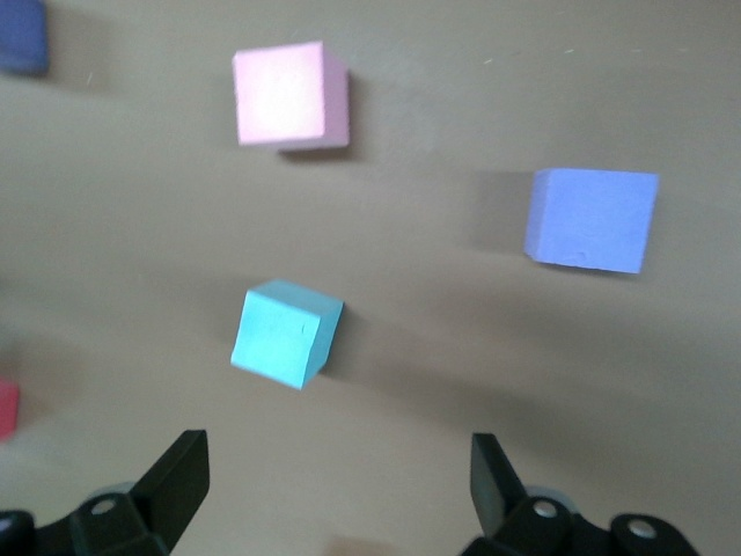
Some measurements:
Please report the left/right offset of the pink cube @ <291, 96> from the gripper. No need to be exact. Tell me briefly. Roughly 43 millimetres to the left for the pink cube @ <291, 96>.
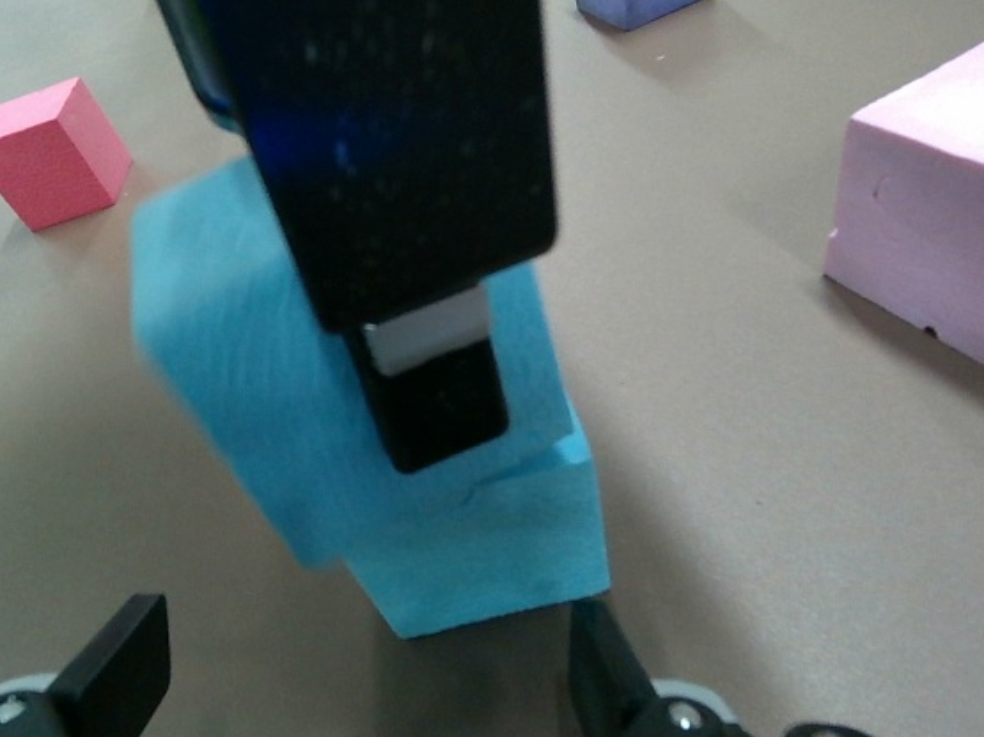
Please report the left/right offset of the held block @ <231, 371> from the gripper. No need to be exact. Tell me briefly. Roughly 18 millimetres to the left for the held block @ <231, 371>.
